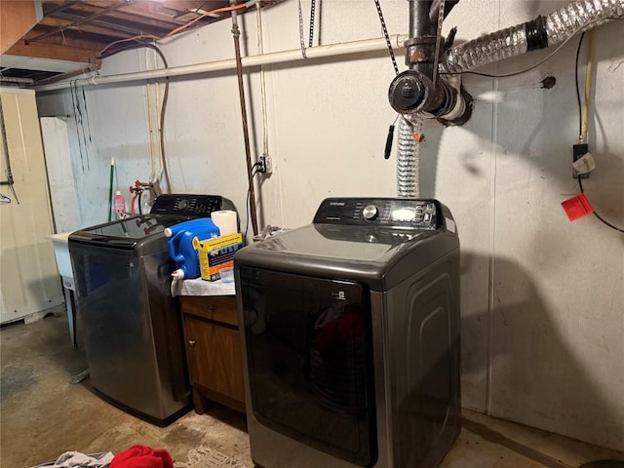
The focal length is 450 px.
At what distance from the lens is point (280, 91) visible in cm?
249

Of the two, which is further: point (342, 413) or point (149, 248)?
point (149, 248)

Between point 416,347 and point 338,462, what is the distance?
1.61 feet

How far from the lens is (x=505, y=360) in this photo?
6.79 ft

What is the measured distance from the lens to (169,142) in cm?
307

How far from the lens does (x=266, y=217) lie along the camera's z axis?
2711mm

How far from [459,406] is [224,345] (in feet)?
3.70

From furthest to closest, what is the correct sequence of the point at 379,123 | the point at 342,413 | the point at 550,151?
1. the point at 379,123
2. the point at 550,151
3. the point at 342,413

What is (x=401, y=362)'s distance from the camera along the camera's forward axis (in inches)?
57.9

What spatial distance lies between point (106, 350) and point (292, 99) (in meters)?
1.70

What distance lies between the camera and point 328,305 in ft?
4.78

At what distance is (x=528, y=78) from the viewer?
5.95 ft

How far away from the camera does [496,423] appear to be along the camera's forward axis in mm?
2102

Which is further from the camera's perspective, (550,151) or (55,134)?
(55,134)

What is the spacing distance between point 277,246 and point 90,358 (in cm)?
157

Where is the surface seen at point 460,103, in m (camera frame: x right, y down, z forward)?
(0.62, -0.54, 1.86)

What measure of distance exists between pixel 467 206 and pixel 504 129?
0.37 meters

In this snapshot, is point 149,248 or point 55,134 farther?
point 55,134

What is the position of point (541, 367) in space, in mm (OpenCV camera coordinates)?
(1023, 593, 1984)

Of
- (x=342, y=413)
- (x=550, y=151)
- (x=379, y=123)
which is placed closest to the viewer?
(x=342, y=413)

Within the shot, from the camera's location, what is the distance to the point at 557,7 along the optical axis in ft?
5.52

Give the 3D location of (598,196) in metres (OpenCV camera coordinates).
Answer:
(1.12, -0.15, 1.74)

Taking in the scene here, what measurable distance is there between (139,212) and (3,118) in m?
1.27
